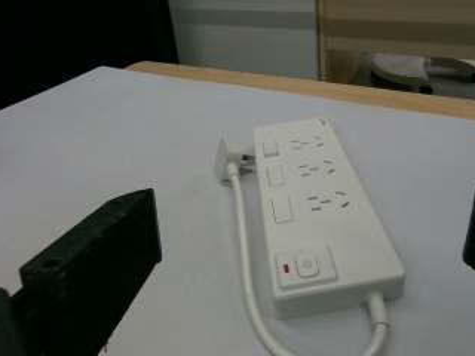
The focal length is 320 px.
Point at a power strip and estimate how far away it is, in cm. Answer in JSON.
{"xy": [333, 257], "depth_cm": 21.7}
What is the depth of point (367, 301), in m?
0.21
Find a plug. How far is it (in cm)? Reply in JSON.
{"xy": [230, 155], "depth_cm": 31.1}
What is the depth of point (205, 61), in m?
1.83
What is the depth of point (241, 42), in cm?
167.2
